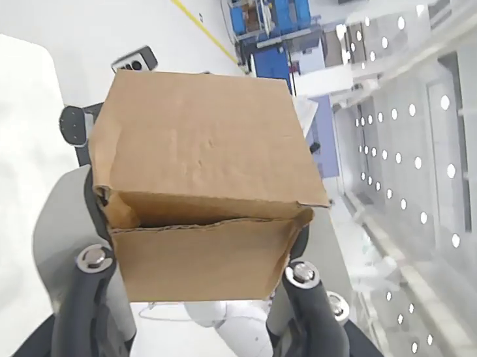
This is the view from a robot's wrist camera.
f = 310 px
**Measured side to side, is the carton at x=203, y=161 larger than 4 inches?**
No

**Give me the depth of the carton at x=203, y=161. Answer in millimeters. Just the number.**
105

